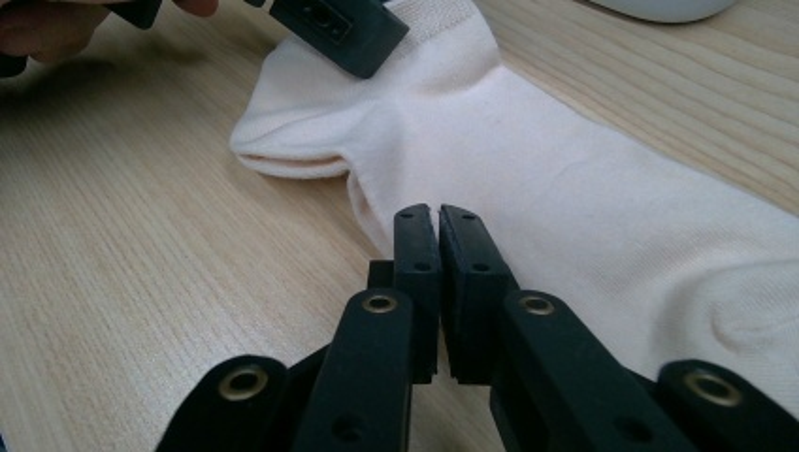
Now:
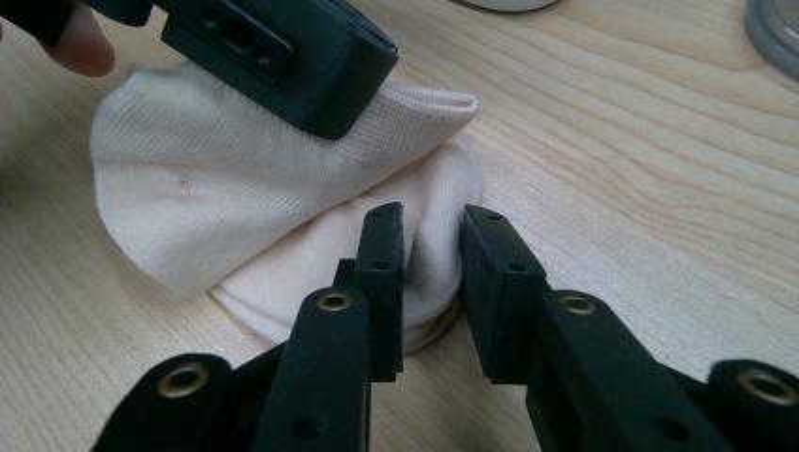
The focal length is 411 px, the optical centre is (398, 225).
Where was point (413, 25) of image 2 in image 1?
[558, 30]
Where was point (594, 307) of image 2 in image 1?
on the gripper
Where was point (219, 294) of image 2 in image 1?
hidden
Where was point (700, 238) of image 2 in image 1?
out of view
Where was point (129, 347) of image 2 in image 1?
[285, 329]
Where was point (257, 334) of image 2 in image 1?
hidden
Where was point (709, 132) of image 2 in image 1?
out of view
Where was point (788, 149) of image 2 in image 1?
out of view
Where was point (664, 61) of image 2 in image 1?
out of view
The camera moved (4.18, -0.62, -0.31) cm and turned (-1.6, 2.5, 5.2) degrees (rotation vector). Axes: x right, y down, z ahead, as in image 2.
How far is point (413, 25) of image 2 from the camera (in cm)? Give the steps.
In image 1: (558, 30)
Lens distortion: small
Corrected for the turn = (558, 30) rotated by (1.6, -2.5, -5.2) degrees = (521, 6)
Disparity in x = 521 − 413 = 108 px
Pixels from centre = 521 − 398 = 123 px
Depth = (focal length × move right − pixels from centre × move ahead) ÷ disparity = (411 × 4.18 − 123 × (-0.31)) ÷ 108 = (1717.98 − (-38.13)) ÷ 108 = 1756.11 ÷ 108 = 16.3 cm
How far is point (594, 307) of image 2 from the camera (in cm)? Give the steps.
In image 1: it moves with the camera, so can't triangulate
Depth by eye ≈ 6.6 cm
